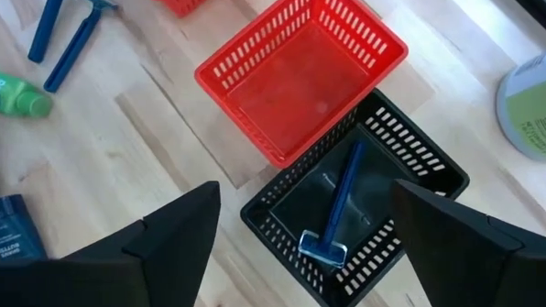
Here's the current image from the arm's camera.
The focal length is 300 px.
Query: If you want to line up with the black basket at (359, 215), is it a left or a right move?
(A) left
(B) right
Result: (B)
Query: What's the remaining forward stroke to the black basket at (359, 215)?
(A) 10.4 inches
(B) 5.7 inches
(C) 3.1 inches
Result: (B)
